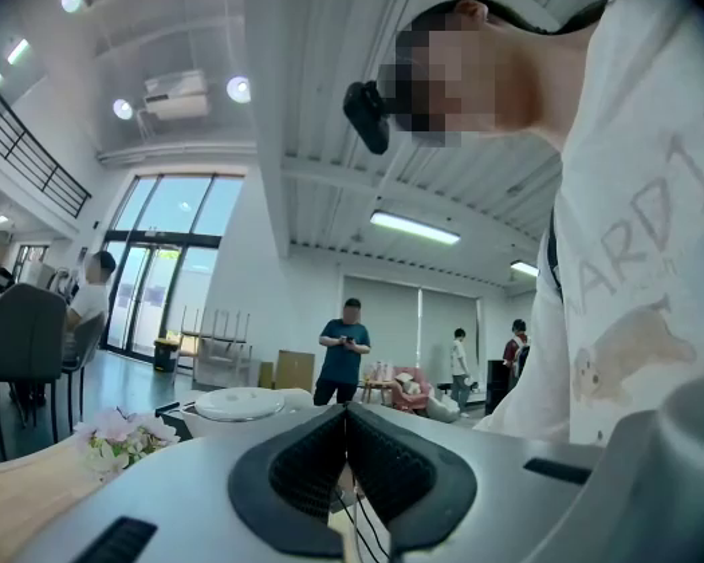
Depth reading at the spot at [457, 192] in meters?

2.23

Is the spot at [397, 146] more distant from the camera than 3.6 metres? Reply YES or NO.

NO.

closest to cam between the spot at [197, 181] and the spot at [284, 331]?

spot at [284, 331]

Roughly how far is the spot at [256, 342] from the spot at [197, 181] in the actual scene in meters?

4.31

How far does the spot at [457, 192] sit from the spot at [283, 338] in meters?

3.34

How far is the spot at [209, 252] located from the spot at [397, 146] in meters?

3.94

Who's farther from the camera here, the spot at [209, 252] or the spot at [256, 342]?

spot at [209, 252]

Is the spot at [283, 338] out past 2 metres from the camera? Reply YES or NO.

YES.

